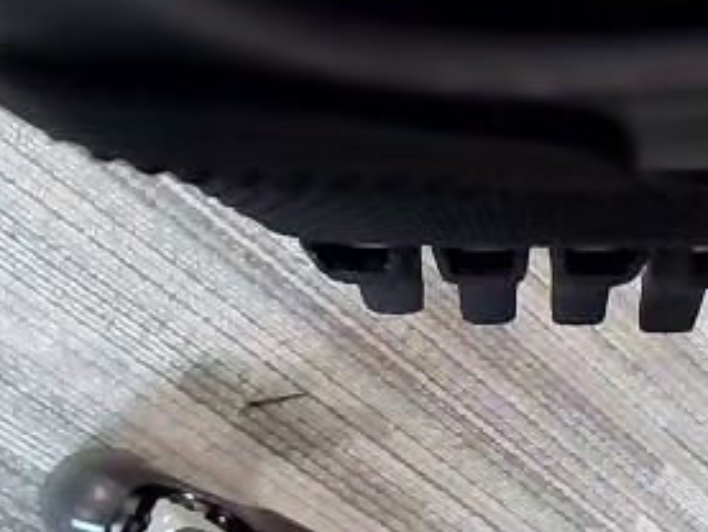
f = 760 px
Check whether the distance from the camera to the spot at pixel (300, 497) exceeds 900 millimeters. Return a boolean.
false
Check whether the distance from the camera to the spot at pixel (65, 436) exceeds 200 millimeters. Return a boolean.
true
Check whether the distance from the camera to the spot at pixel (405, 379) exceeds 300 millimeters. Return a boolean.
true
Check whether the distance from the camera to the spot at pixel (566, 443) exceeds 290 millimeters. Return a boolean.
true
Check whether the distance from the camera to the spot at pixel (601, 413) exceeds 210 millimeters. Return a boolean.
true
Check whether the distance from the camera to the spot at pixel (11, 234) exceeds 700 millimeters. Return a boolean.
false
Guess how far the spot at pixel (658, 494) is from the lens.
The depth is 512 millimeters.
